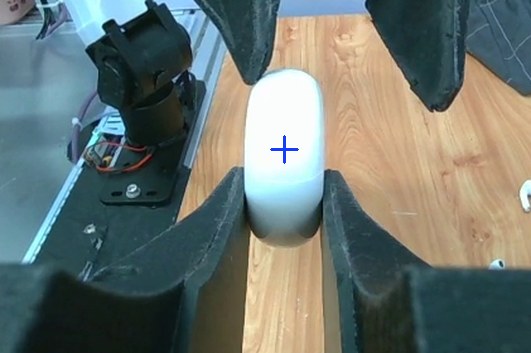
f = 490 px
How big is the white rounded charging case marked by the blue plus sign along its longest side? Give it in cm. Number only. 4.5
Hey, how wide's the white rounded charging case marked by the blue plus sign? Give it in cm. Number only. 1.9
